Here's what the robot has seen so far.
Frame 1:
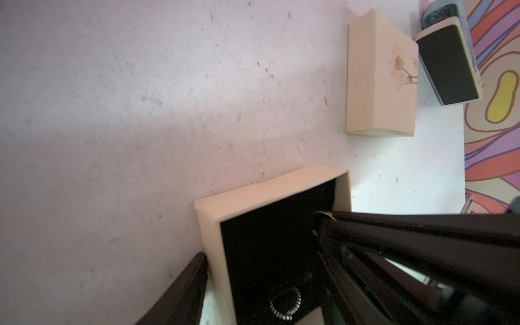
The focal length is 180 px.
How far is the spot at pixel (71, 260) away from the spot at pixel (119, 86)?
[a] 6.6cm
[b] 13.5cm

a

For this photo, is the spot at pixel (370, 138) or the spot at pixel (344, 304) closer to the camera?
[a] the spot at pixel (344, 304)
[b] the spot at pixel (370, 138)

a

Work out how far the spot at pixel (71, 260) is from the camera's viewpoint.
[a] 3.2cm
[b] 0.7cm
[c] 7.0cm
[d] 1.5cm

c

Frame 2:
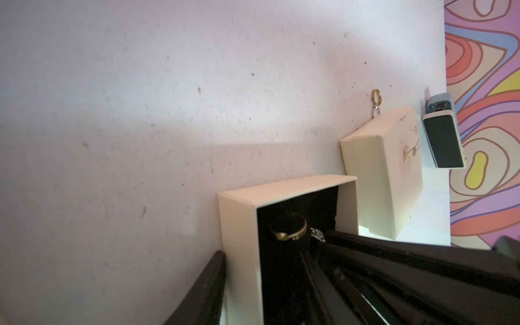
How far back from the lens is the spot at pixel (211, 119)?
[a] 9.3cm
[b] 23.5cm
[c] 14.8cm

a

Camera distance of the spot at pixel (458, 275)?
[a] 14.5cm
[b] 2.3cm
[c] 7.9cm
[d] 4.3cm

c

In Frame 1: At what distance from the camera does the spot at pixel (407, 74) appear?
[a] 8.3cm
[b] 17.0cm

b

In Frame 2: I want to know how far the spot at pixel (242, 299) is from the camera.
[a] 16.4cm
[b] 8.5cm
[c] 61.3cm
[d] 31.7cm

b

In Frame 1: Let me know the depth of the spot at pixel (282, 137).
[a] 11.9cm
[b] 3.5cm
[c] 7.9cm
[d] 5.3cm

a

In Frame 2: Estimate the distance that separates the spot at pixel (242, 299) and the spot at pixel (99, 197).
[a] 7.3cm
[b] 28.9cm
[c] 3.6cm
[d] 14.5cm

a

